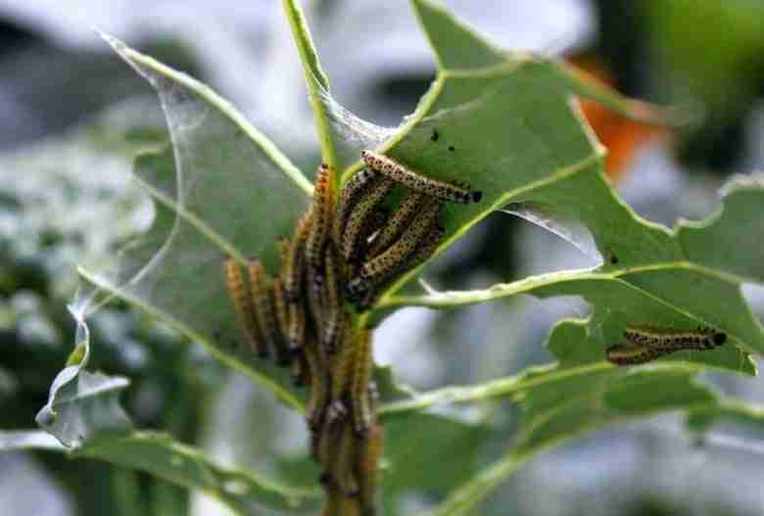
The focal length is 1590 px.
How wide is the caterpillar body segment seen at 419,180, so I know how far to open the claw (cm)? It's about 0.3 centimeters across.
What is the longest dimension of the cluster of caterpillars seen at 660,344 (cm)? My estimate is 2.5 centimeters.
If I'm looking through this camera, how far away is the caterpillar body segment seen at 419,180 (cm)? I'd say 30.7 centimeters.
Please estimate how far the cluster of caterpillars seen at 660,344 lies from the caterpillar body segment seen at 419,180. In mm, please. I'd say 60 millimeters.
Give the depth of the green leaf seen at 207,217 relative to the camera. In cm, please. Looks like 35.5 centimeters.
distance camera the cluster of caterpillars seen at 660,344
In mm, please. It's about 319 millimeters away.
